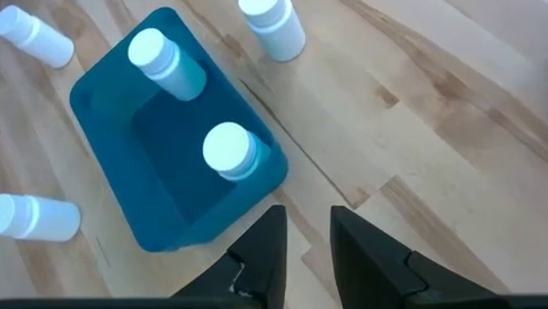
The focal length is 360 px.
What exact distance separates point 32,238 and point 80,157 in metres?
0.097

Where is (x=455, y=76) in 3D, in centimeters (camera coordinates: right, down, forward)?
(14.5, -6.2, 28.5)

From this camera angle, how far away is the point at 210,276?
0.064m

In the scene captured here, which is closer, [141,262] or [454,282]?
[454,282]

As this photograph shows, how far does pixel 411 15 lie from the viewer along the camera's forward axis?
1.023ft

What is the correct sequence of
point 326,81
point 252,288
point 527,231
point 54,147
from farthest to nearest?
point 54,147 > point 326,81 > point 527,231 > point 252,288

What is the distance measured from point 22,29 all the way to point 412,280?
462mm

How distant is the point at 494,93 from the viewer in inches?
10.67

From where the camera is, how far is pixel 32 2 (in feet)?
1.637

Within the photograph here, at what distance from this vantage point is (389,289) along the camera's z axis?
64 mm

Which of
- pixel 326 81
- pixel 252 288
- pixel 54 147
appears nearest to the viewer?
pixel 252 288

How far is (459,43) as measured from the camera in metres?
0.291

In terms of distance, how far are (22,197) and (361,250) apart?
34.6 centimetres

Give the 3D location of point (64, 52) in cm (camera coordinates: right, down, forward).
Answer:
(-24.8, -12.0, 43.3)

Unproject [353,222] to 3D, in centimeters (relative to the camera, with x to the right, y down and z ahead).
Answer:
(2.0, 1.7, 9.2)

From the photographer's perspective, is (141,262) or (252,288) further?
(141,262)

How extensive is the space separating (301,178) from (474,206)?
0.132m

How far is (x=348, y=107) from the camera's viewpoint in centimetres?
30.7

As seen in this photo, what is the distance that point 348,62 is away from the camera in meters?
0.319

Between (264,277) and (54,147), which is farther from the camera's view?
(54,147)

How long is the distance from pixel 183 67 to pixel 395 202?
8.49 inches

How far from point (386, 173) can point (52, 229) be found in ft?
1.013

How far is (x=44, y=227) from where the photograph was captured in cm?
33.3
